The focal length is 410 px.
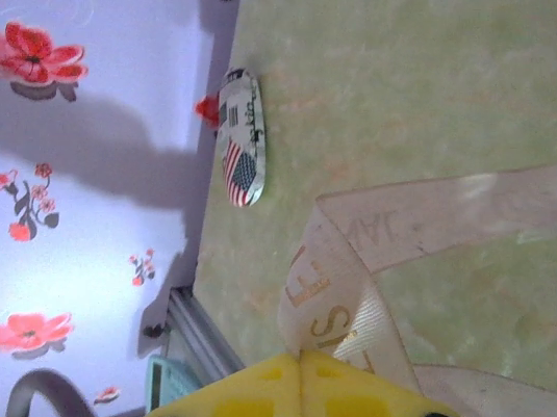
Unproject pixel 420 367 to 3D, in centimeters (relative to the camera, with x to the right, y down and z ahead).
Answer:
(10.6, 11.9, 29.6)

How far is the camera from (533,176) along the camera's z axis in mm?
232

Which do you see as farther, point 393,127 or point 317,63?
point 317,63

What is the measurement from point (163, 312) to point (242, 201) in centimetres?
38.5

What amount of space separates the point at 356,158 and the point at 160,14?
385 millimetres

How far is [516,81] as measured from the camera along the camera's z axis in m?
0.241

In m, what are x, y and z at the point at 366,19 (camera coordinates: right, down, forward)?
(0.076, -0.162, 0.343)

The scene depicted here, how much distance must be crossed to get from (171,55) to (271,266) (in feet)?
1.139

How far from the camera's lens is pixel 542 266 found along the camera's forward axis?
0.748 ft

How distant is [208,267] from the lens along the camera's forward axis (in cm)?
60.6

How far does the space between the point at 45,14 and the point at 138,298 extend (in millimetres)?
448

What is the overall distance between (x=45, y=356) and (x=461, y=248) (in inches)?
26.21

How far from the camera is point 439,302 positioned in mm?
285

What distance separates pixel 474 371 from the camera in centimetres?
26.2

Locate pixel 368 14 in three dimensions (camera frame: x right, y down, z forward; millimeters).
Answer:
(76, -166, 342)

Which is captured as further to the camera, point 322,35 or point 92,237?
point 92,237

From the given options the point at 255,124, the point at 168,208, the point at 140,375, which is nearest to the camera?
the point at 255,124

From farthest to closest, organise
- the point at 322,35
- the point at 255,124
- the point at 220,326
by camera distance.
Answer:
the point at 220,326
the point at 255,124
the point at 322,35

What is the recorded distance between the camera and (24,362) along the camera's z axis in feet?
2.103

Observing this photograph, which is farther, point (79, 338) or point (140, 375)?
point (140, 375)

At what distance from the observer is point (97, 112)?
1.867 feet

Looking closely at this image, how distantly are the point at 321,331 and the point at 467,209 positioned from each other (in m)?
0.206

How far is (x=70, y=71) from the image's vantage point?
534 millimetres
